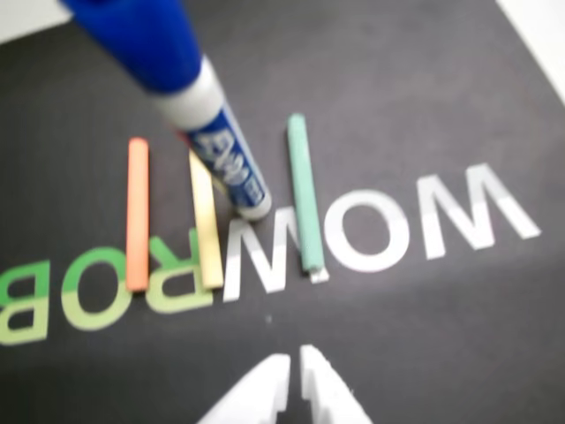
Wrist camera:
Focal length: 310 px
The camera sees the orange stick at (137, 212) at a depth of 15 cm.
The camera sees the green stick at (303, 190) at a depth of 14 cm.
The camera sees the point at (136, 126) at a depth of 18 cm.
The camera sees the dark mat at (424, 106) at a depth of 16 cm.
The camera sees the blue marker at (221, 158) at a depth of 9 cm.
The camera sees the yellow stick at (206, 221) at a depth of 15 cm.
